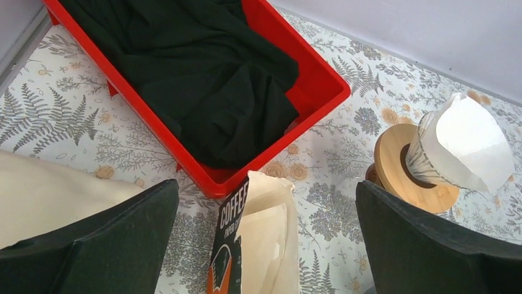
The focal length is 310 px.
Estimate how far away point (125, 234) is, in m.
0.097
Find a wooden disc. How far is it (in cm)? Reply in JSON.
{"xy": [433, 198], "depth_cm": 36.7}
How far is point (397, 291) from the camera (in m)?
0.103
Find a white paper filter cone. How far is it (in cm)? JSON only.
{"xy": [458, 154], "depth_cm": 29.3}
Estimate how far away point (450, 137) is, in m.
0.301
